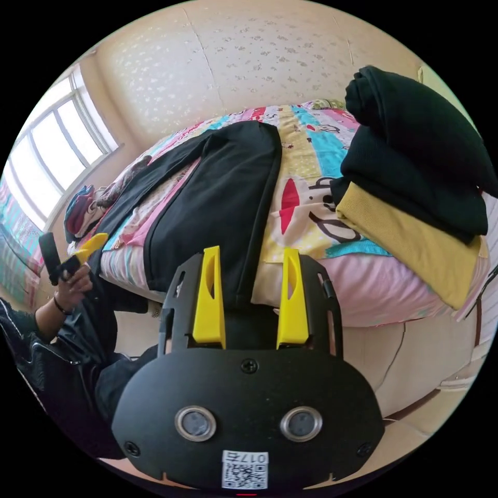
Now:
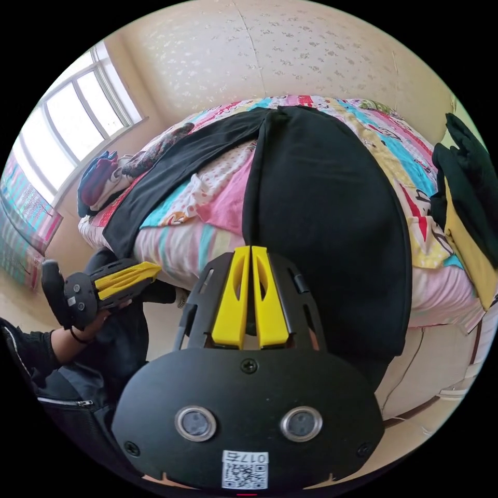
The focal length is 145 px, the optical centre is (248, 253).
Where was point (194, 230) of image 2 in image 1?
[124, 251]
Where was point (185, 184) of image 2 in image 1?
[129, 217]
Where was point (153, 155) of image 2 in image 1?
[118, 189]
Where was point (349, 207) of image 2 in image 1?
[203, 219]
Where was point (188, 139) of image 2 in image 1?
[143, 172]
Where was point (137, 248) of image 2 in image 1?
[102, 267]
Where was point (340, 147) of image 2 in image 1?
[240, 160]
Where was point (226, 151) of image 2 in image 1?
[161, 183]
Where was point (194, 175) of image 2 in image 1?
[135, 209]
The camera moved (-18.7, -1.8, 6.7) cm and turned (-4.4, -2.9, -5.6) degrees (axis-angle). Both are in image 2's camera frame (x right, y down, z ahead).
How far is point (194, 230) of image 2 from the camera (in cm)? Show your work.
Same point in image 1: (124, 251)
Lens distortion: too large to triangulate
Depth by eye ≈ 20.6 cm
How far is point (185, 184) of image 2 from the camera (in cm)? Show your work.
Same point in image 1: (129, 217)
Lens distortion: too large to triangulate
Depth by eye ≈ 27.8 cm
